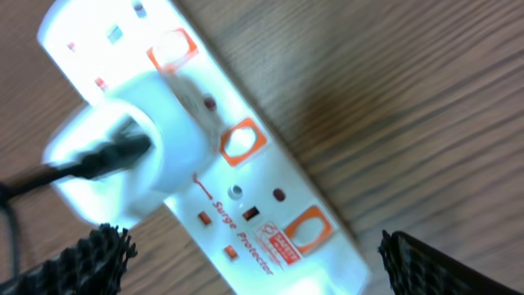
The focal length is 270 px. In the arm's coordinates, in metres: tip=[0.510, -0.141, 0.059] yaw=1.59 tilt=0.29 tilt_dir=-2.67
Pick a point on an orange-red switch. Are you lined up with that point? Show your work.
Orange-red switch: pixel (205, 217)
Spot straight below the gripper: (269, 203)
Error right in the picture ≈ -0.033 m
Error up in the picture ≈ -0.009 m
Picture right, in the arm's axes = (cos(yaw), sin(yaw)) = (cos(1.59), sin(1.59)) = (-0.019, 1.000)
Picture up, in the arm's axes = (-sin(yaw), cos(yaw)) = (-1.000, -0.019)
Move = error right · picture right + error up · picture up = -0.033 · (-0.019, 1.000) + (-0.009) · (-1.000, -0.019) = (0.010, -0.033) m
New position = tip + move = (0.510, -0.141) + (0.010, -0.033) = (0.520, -0.174) m
Length of the move = √(0.010² + (-0.033)²) = 0.034 m
Lined up (within 0.02 m)? 0.034 ≥ 0.02, so no
